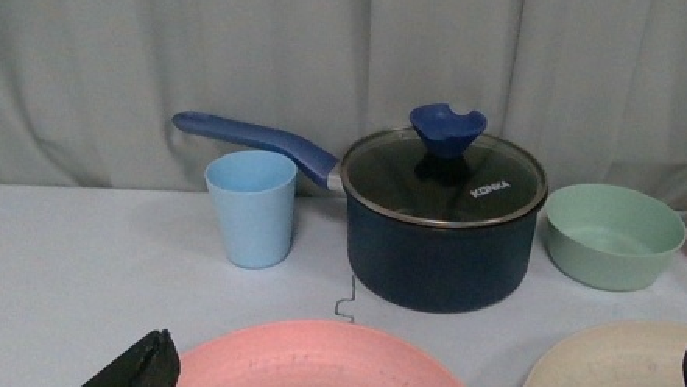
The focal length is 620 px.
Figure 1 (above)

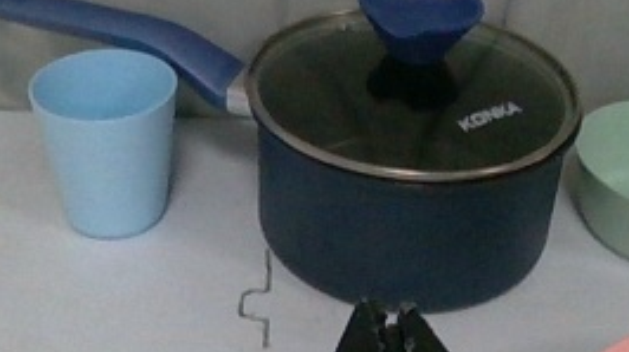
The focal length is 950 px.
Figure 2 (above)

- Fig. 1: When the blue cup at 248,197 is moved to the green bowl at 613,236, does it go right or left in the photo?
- Right
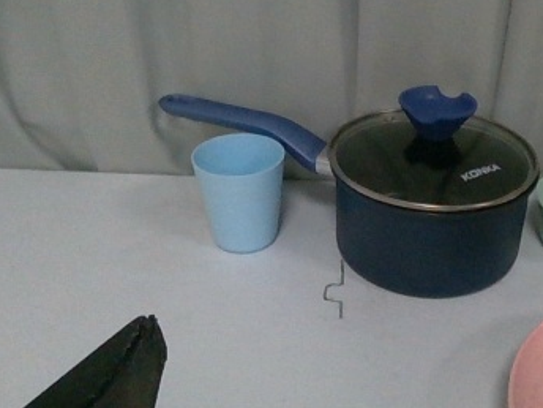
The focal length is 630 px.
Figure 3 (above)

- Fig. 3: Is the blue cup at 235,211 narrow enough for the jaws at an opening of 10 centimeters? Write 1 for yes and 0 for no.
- 1
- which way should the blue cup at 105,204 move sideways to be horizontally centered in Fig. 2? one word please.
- Right
